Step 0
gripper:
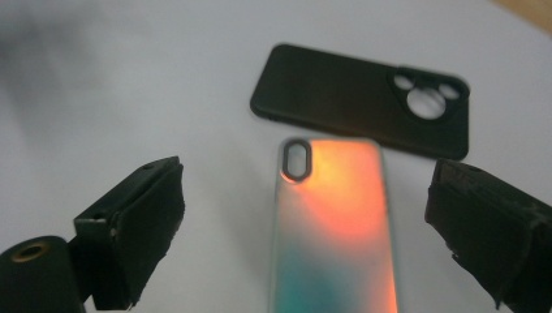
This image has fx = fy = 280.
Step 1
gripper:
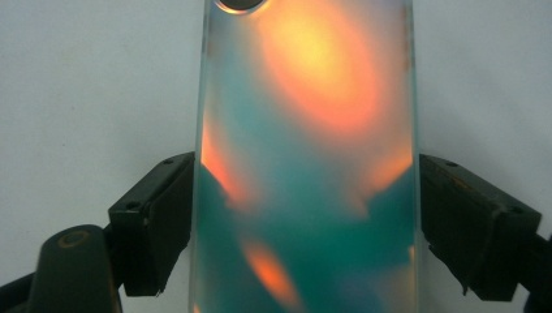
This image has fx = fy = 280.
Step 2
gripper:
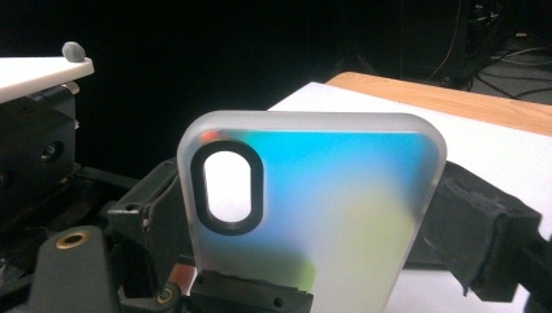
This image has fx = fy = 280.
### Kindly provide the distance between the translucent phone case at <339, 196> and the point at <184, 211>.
1.7 inches

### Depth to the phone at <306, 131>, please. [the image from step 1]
3.5 inches

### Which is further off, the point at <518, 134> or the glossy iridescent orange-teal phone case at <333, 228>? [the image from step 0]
the point at <518, 134>

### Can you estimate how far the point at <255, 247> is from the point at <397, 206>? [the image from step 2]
1.7 inches

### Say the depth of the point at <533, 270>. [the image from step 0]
2.4 inches

